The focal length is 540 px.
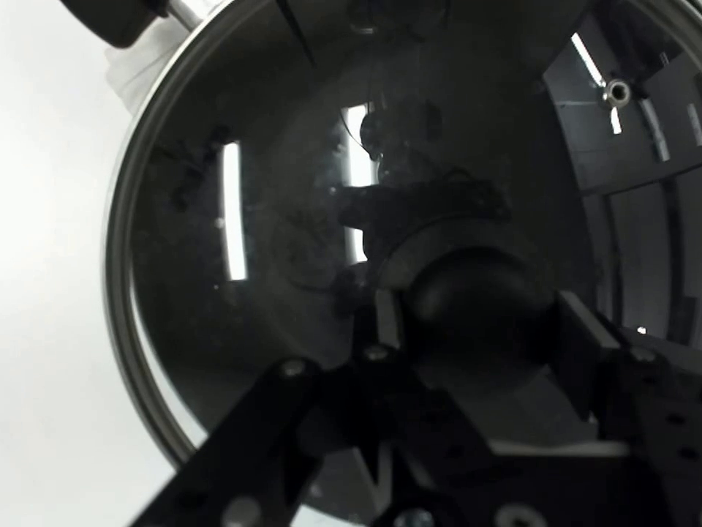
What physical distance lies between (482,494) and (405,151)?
0.457 ft

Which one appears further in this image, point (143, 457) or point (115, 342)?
point (143, 457)

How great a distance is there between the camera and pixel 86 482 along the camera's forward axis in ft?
1.21

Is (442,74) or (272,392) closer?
(272,392)

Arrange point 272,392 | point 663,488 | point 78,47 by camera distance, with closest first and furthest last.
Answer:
point 663,488, point 272,392, point 78,47

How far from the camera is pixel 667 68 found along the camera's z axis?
0.612ft

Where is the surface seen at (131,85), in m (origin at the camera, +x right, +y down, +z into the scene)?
(-0.122, -0.099, 0.304)

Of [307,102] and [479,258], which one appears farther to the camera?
[307,102]

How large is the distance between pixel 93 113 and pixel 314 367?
26.0 centimetres

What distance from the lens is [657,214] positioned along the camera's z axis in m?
0.20

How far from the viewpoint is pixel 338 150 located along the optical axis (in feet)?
0.64

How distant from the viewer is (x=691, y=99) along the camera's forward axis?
0.618 ft

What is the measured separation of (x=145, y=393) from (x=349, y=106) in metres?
0.13

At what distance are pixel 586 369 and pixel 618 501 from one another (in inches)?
2.22

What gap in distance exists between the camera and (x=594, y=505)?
8.4cm

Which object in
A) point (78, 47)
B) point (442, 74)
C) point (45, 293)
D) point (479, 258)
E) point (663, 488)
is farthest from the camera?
point (45, 293)

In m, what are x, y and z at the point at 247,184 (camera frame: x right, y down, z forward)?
(-0.038, -0.029, 0.200)

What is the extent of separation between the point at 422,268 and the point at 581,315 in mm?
46

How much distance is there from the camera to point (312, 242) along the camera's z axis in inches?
7.86

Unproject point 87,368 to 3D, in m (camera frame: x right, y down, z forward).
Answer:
(-0.167, 0.067, 0.349)

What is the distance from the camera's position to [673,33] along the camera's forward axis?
0.18 m

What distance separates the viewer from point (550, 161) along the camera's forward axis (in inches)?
7.71

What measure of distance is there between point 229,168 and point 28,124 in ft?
0.61
